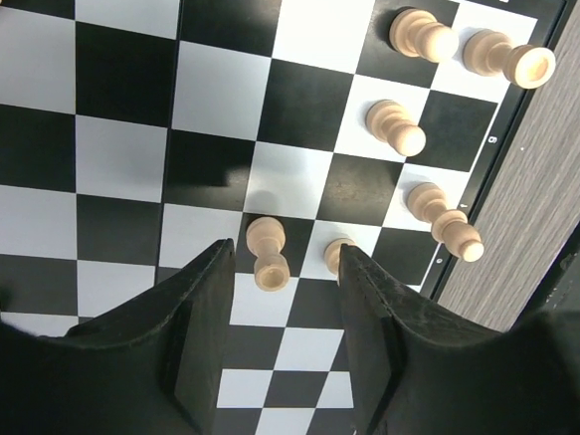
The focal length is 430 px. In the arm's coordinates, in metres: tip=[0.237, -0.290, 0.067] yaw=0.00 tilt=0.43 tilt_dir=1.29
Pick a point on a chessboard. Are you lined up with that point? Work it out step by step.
Chessboard: pixel (161, 86)
Going straight down, the gripper lands at: (273, 204)
Error right in the image: about -0.039 m
Error up in the image: about 0.051 m
Image right, in the arm's axes = (cos(yaw), sin(yaw)) = (cos(0.00), sin(0.00)) = (1.000, 0.000)
Image up, in the arm's axes = (-sin(yaw), cos(yaw)) = (0.000, 1.000)
Move = error right * image right + error up * image up = -0.039 * (1.000, 0.000) + 0.051 * (0.000, 1.000) = (-0.039, 0.051) m
Goal = tip + move = (0.237, -0.290) + (-0.039, 0.051) = (0.198, -0.239) m
Distance to move = sqrt((-0.039)^2 + 0.051^2) = 0.064 m
Lined up (within 0.02 m)? 0.064 >= 0.02, so no
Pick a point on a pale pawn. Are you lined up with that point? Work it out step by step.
Pale pawn: pixel (455, 233)
Going straight down, the gripper lands at: (273, 204)
Error right in the image: about 0.065 m
Error up in the image: about 0.000 m
Image right, in the arm's axes = (cos(yaw), sin(yaw)) = (cos(0.00), sin(0.00)) = (1.000, 0.000)
Image up, in the arm's axes = (-sin(yaw), cos(yaw)) = (0.000, 1.000)
Move = error right * image right + error up * image up = 0.065 * (1.000, 0.000) + 0.000 * (0.000, 1.000) = (0.065, 0.000) m
Goal = tip + move = (0.237, -0.290) + (0.065, 0.000) = (0.302, -0.290) m
Distance to move = sqrt(0.065^2 + 0.000^2) = 0.065 m
Lined up (within 0.02 m)? 0.065 >= 0.02, so no
